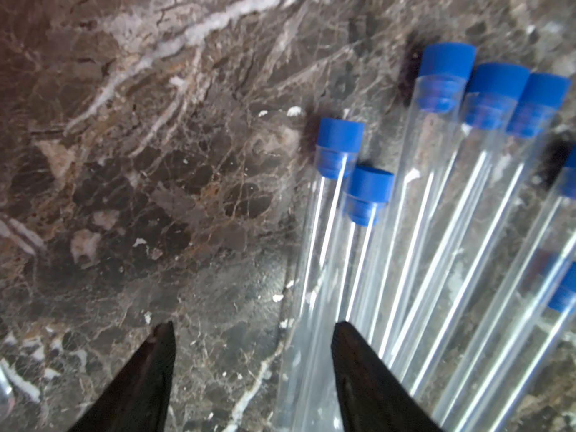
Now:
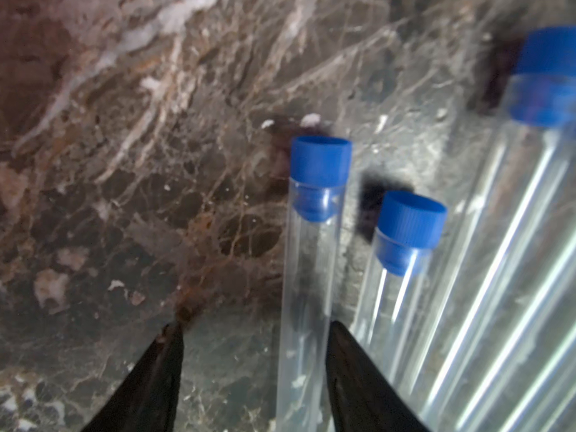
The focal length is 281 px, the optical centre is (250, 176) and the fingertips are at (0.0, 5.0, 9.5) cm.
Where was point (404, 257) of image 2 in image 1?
[367, 210]
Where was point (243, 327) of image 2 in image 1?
[241, 277]
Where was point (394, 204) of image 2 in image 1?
[359, 171]
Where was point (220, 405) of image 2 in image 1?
[221, 349]
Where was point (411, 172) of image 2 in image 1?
[368, 151]
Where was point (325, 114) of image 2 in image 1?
[304, 107]
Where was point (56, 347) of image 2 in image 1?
[84, 299]
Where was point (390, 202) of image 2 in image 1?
[356, 170]
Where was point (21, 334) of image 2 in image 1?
[56, 287]
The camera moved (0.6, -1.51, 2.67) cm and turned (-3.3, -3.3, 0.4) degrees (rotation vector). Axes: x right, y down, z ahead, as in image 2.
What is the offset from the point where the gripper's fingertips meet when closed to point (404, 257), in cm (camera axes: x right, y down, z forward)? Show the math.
In image 1: (367, 210)
Lens distortion: small
With the camera's turn undone = (367, 210) rotated by (3.3, 3.3, -0.4) degrees = (386, 193)
Parallax in y = 193 − 257 = -64 px
Pixels from centre = 193 − 176 = 17 px
Depth = (focal length × move down − pixels from centre × move ahead) ÷ parallax = (281 × (-1.51) − 17 × 2.67) ÷ (-64) = (-424.31 − 45.39) ÷ (-64) = -469.7 ÷ (-64) = 7.3 cm
Right of the camera = (x − centre x) × depth ÷ focal length = (404 − 250) × 7.3 ÷ 281 = 4.0 cm
Down from the camera = (y − centre y) × depth ÷ focal length = (257 − 176) × 7.3 ÷ 281 = 2.1 cm
Offset = (right, down, depth) − fingertips = (4.0, 2.1, 7.3) − (0.0, 5.0, 9.5) = (4.0, -2.9, -2.2) cm
Between the fingers? no
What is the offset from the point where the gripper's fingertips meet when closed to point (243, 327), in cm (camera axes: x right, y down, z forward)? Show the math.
In image 1: (241, 277)
Lens distortion: small
With the camera's turn undone = (241, 277) rotated by (3.3, 3.3, -0.4) degrees = (258, 259)
Parallax in y = 259 − 327 = -68 px
Pixels from centre = 259 − 176 = 83 px
Depth = (focal length × move down − pixels from centre × move ahead) ÷ parallax = (281 × (-1.51) − 83 × 2.67) ÷ (-68) = (-424.31 − 221.61) ÷ (-68) = -645.92 ÷ (-68) = 9.5 cm
Right of the camera ≈ -0.2 cm
Down from the camera ≈ 4.8 cm
Offset = (right, down, depth) − fingertips = (-0.2, 4.8, 9.5) − (0.0, 5.0, 9.5) = (-0.2, -0.2, 0.0) cm
Between the fingers? yes
